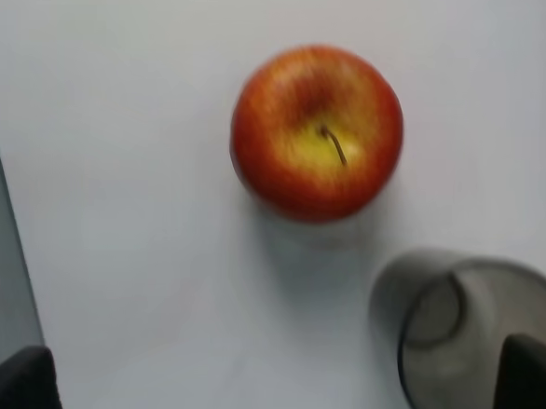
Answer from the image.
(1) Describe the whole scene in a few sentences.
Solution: A shiny red apple with a yellowish patch around its stem sits on a plain white surface. A grey cup lies on its side at the lower right, with its open end facing the lower right. Dark gripper tips show at the bottom left and bottom right corners.
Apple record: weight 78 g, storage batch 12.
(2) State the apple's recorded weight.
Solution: 78 g
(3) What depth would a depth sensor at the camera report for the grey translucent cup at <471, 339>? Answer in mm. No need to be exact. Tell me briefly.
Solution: Roughly 294 millimetres from the viewpoint.
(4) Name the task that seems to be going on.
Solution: Possibly picking up an object
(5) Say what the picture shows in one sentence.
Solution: A red apple and a tipped-over grey cup are on a white surface, with dark gripper tips at the lower corners.
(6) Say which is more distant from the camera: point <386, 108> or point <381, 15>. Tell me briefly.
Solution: I think point <381, 15>.
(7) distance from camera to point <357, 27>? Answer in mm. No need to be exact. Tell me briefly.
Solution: It's 293 millimetres away.
